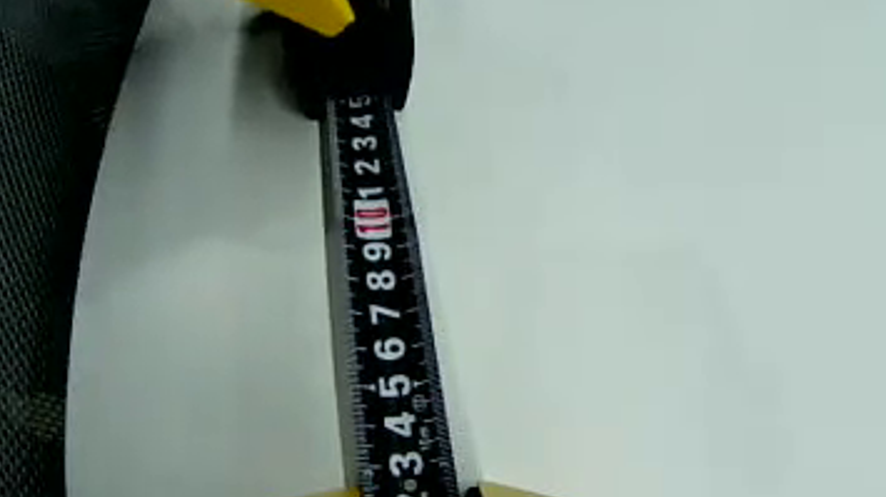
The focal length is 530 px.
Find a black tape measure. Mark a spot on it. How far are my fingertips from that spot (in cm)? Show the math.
Where the fingertips would meet: at (419, 484), depth ≈ 12.5 cm
Black tape measure: at (393, 400), depth ≈ 12.8 cm
Ahead = object depth - fingertip depth = 12.8 - 12.5 = 0.3 cm
Right of the fingertips ≈ -0.7 cm
Down from the fingertips ≈ -2.2 cm
Total distance = √(ahead² + right² + down²) = √(0.3² + (-0.7)² + (-2.2)²) = 2.3 cm
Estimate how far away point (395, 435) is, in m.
0.124
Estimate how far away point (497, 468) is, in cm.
13.0
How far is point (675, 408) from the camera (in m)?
0.135
